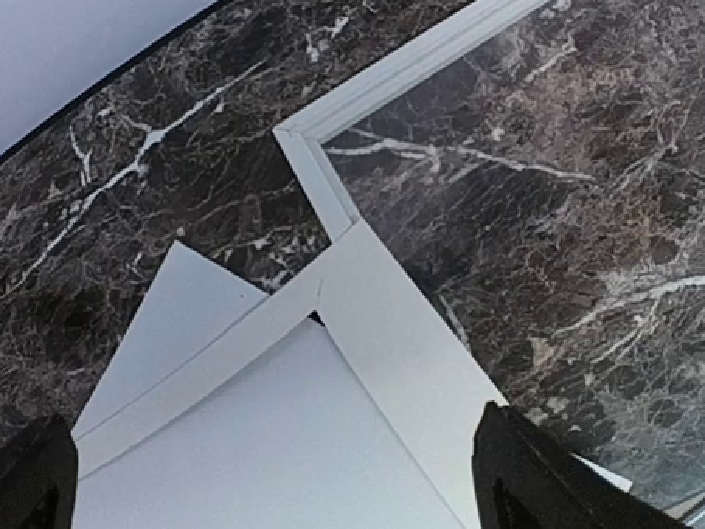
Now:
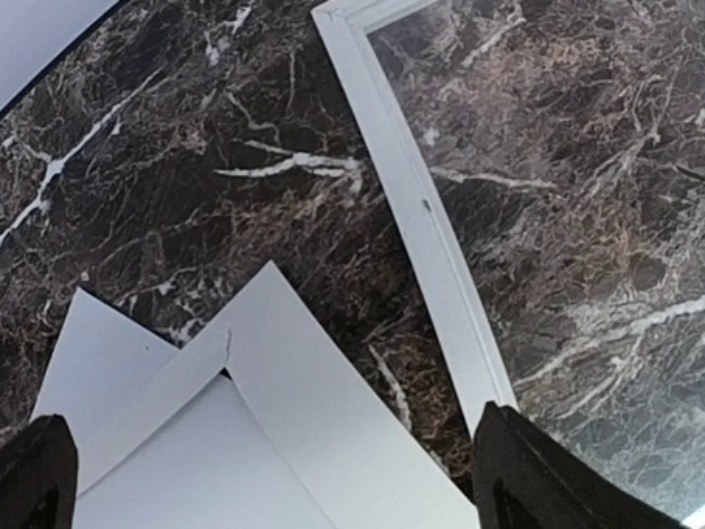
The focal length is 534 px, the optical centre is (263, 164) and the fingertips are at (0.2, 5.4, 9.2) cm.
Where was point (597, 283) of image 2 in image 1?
[624, 256]
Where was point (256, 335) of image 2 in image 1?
[346, 284]
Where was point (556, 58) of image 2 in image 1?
[599, 81]
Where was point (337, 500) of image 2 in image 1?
[409, 421]
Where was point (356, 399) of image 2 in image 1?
[432, 333]
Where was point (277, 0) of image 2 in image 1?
[371, 14]
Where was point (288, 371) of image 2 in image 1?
[374, 310]
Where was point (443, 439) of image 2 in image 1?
[497, 376]
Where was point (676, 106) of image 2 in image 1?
[691, 125]
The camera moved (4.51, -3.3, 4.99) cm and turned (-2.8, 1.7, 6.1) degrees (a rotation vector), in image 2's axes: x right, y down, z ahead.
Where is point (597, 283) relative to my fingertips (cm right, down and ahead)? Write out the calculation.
In image 1: (624, 256)
Lens distortion: too large to triangulate
Estimated depth ≈ 18.7 cm
Right of the camera ≈ 13.8 cm
Down from the camera ≈ 4.9 cm
Offset = (right, down, depth) - fingertips = (13.8, 4.9, 18.7) - (0.2, 5.4, 9.2) = (13.6, -0.5, 9.5) cm
Between the fingers? no
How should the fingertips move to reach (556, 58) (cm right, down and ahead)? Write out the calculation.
In image 1: (599, 81)
Lens distortion: too large to triangulate
Estimated depth ≈ 22.5 cm
Right of the camera ≈ 14.0 cm
Down from the camera ≈ -5.1 cm
Offset = (right, down, depth) - fingertips = (14.0, -5.1, 22.5) - (0.2, 5.4, 9.2) = (13.8, -10.5, 13.3) cm
Between the fingers? no
